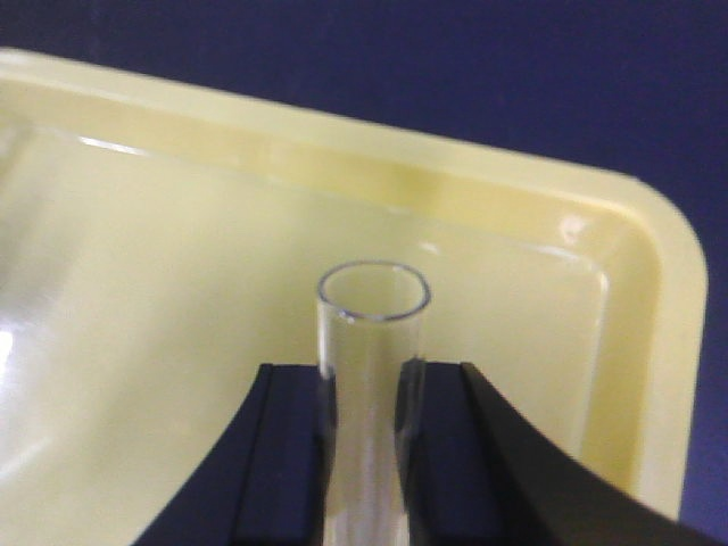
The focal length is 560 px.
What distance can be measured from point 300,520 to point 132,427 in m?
0.188

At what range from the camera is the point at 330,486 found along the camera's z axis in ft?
0.345

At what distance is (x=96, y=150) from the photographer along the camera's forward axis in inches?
11.01

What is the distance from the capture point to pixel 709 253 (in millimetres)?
230

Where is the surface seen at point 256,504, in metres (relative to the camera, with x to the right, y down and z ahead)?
(-0.014, 0.033, 0.074)

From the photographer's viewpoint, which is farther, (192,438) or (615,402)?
(192,438)

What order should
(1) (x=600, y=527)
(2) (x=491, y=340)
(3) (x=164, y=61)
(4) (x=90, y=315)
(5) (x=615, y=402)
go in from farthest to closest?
(3) (x=164, y=61) → (4) (x=90, y=315) → (2) (x=491, y=340) → (5) (x=615, y=402) → (1) (x=600, y=527)

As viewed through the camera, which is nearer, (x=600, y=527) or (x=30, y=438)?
(x=600, y=527)

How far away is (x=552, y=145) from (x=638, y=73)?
0.180 ft

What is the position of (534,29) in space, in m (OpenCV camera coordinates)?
(0.082, -0.110, 0.274)

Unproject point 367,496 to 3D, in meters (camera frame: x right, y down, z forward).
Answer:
(0.001, 0.047, 0.110)

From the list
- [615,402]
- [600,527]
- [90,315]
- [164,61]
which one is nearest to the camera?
[600,527]

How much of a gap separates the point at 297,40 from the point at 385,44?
0.045m

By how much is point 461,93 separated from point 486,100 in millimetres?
12

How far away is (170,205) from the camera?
265mm

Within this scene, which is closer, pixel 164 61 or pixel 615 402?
pixel 615 402

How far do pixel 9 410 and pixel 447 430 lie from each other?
0.227 metres

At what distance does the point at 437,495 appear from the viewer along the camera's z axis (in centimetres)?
8.0

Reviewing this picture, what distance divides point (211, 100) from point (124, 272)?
8.7 centimetres

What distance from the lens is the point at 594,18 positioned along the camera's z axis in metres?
0.272

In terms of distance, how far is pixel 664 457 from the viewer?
18.1 centimetres

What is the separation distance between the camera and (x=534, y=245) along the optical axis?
0.771 feet

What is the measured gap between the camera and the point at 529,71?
266mm
